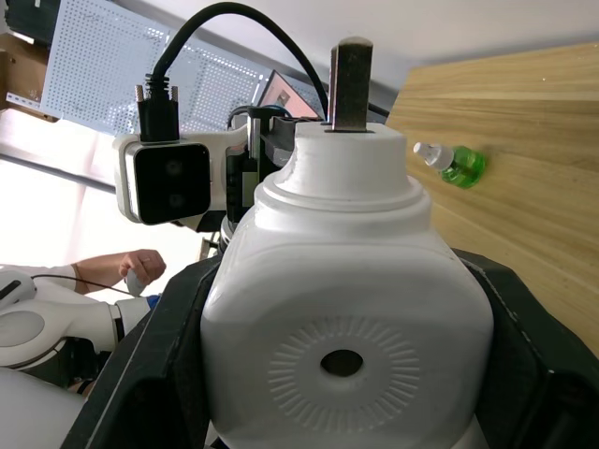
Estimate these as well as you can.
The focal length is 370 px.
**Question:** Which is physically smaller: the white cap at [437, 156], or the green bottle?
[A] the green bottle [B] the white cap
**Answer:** B

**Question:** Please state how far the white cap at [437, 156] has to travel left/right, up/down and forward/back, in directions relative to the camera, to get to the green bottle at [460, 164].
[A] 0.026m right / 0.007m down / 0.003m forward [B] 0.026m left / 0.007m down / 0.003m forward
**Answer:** A

